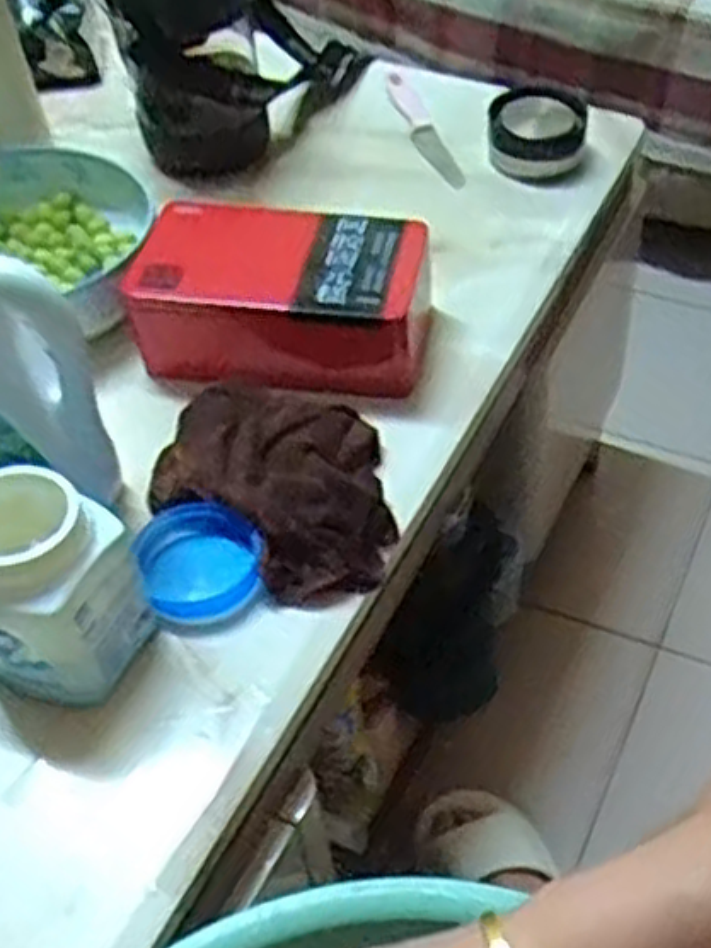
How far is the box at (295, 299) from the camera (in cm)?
79.2
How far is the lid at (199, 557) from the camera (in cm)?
67.9
